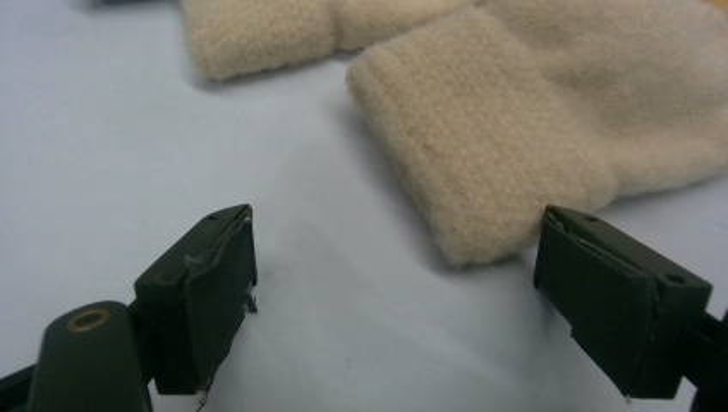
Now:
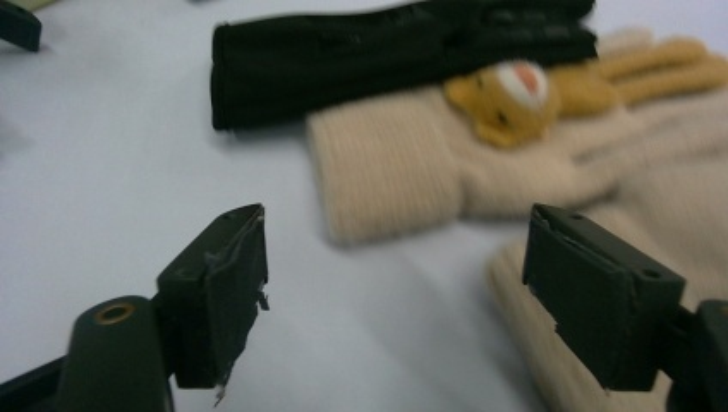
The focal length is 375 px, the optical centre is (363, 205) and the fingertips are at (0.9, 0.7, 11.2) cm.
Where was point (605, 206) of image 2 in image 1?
[472, 8]
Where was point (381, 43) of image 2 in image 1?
out of view
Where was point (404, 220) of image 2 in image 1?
[271, 49]
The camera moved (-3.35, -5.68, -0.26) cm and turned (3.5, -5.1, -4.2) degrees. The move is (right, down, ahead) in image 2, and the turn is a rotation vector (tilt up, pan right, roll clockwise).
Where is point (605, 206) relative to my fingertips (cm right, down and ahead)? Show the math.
Same point in image 1: (472, 8)
Lens distortion: small
Without the rotation = (472, 8) rotated by (-3.5, 5.1, 4.2) degrees = (519, 40)
Parallax in y = 40 − 206 = -166 px
Pixels from centre = 40 − 205 = -165 px
Depth = (focal length × move down − pixels from centre × move ahead) / parallax = (375 × (-5.68) − (-165) × (-0.26)) / (-166) = (-2130 − 42.9) / (-166) = -2172.9 / (-166) = 13.1 cm
Right of the camera = (x − centre x) × depth / focal length = (605 − 363) × 13.1 / 375 = 8.5 cm
Down from the camera = (y − centre y) × depth / focal length = (206 − 205) × 13.1 / 375 = 0.0 cm
From the fingertips = (right, down, depth) − fingertips = (8.5, 0.0, 13.1) − (0.9, 0.7, 11.2) = (7.6, -0.7, 1.9) cm
Between the fingers? no
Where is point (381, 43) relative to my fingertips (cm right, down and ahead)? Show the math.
Same point in image 1: out of view, so can't triangulate
Depth ≈ 19.2 cm
Right of the camera = (x − centre x) × depth / focal length = (381 − 363) × 19.2 / 375 = 0.9 cm
Down from the camera = (y − centre y) × depth / focal length = (43 − 205) × 19.2 / 375 = -8.3 cm
From the fingertips = (right, down, depth) − fingertips = (0.9, -8.3, 19.2) − (0.9, 0.7, 11.2) = (0.0, -9.0, 8.0) cm
Between the fingers? no
